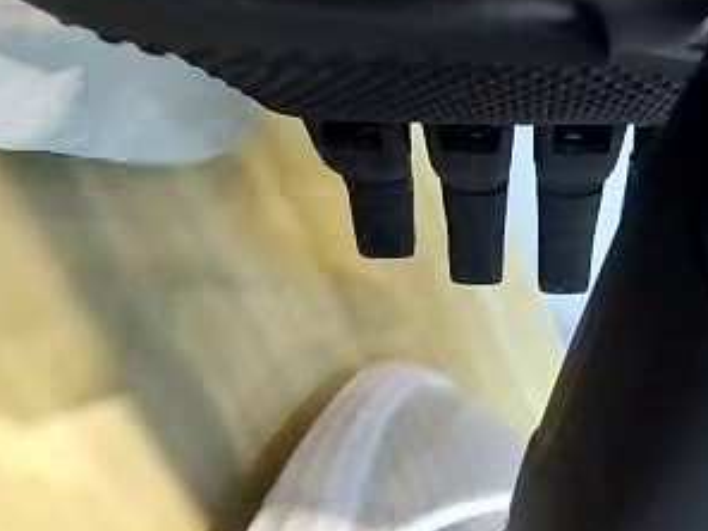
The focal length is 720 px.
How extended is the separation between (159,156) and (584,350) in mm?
135

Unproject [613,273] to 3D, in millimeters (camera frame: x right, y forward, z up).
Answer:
(22, 60, -1)

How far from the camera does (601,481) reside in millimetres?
64

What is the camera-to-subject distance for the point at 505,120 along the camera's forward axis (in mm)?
80

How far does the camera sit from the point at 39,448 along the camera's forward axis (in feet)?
0.461

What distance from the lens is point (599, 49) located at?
0.188ft

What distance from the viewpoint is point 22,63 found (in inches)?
5.85

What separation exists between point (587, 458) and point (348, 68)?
0.045 m

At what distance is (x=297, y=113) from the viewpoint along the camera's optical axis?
92 mm

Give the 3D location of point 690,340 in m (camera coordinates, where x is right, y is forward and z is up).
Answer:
(0.026, 0.052, -0.006)

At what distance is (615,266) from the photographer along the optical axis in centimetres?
6.0

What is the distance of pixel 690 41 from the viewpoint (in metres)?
0.053

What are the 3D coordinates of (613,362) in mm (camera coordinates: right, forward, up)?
(23, 61, -9)

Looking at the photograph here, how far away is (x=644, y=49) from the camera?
0.056m

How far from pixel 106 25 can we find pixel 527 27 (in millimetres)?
36
